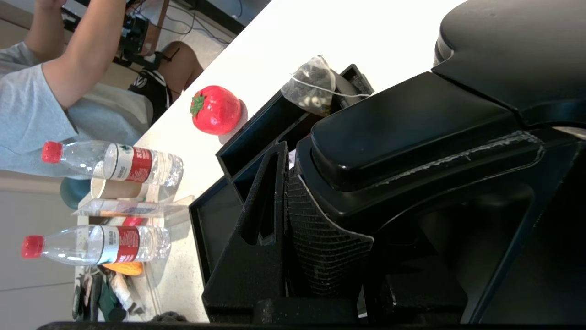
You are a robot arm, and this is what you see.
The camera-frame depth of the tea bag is 0.263 m.
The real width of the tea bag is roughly 0.044 m.
